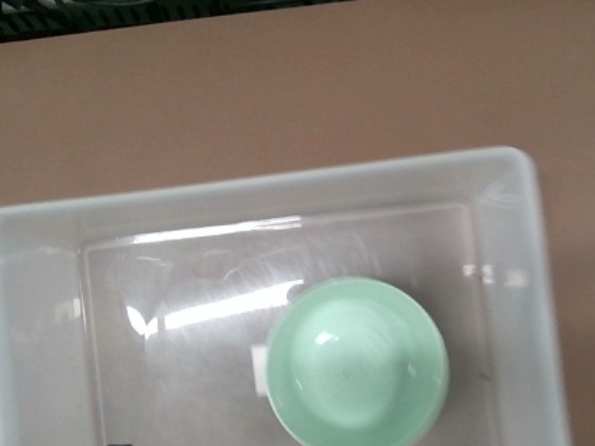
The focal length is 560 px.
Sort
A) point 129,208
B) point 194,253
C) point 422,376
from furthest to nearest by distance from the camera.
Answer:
point 194,253, point 422,376, point 129,208

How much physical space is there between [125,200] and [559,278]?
30.6 cm

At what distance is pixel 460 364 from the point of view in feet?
1.301

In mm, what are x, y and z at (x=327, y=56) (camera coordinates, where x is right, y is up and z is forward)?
(23, 125, 433)

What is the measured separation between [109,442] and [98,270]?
0.128 m

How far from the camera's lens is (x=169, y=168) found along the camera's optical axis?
0.430 metres

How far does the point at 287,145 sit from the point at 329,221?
65 mm

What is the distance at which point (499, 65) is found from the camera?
42.2cm

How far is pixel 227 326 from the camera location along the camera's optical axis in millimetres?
412

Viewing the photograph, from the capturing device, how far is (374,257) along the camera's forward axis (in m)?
0.411

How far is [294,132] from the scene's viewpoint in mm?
427

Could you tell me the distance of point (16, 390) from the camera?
33.7 cm

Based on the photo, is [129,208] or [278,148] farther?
[278,148]

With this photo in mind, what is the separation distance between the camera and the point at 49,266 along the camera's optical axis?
0.389 m

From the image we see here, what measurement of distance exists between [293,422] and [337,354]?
60mm

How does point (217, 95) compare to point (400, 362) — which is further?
point (217, 95)

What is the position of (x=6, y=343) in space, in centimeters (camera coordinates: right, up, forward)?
(-17.2, -7.2, 33.5)

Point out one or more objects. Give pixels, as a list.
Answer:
- translucent clear plastic rectangular bin (43, 352)
